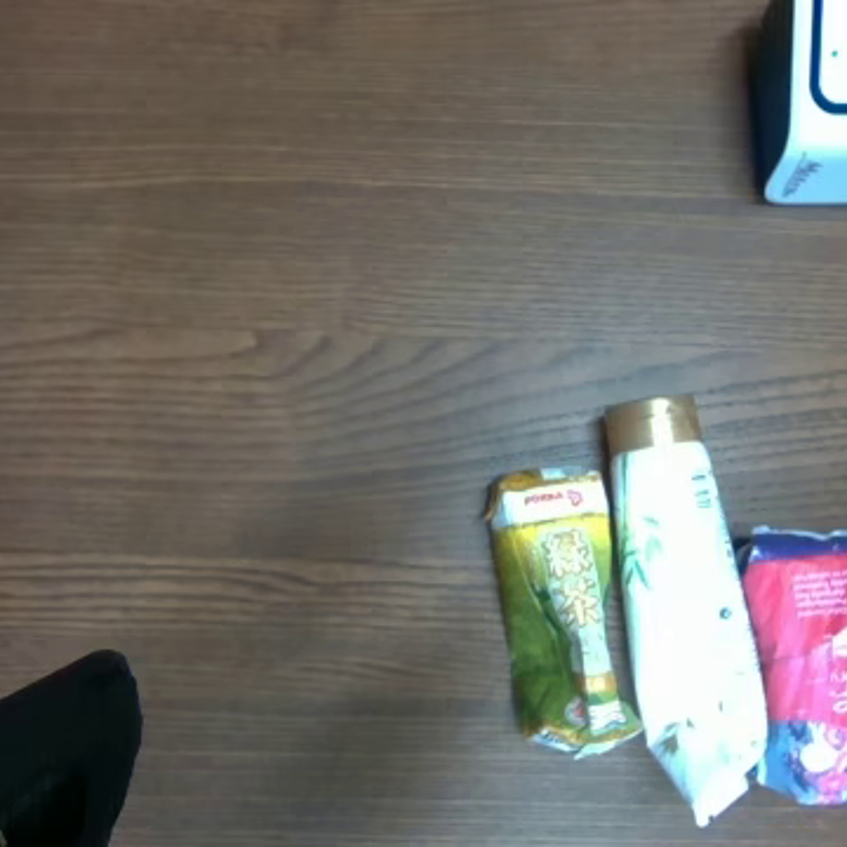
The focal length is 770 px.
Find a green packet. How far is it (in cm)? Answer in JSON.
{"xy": [551, 514], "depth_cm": 37.1}
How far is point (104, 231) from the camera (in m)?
0.422
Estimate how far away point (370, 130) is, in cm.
44.3
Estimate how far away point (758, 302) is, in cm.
44.4
